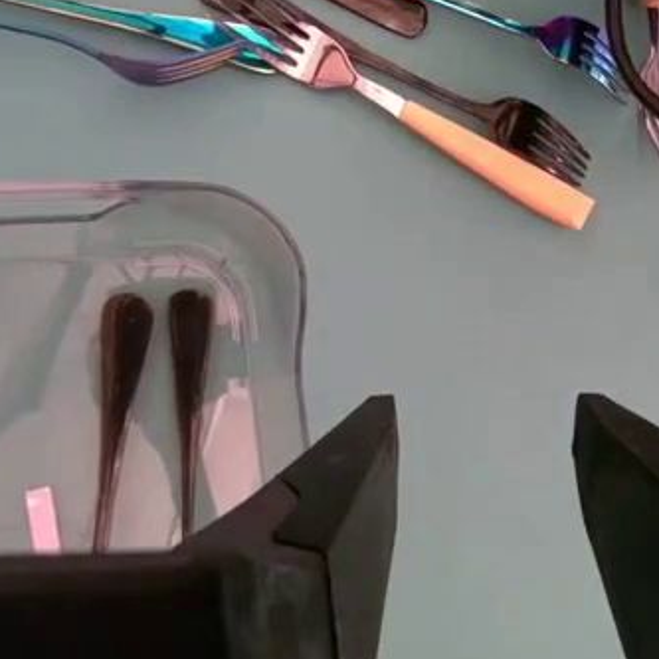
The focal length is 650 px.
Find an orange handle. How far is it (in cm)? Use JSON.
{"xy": [547, 194], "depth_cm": 32.6}
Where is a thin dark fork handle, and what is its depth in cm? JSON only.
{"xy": [129, 313], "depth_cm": 27.2}
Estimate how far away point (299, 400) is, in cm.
29.8
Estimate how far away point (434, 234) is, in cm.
31.9
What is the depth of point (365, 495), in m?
0.078
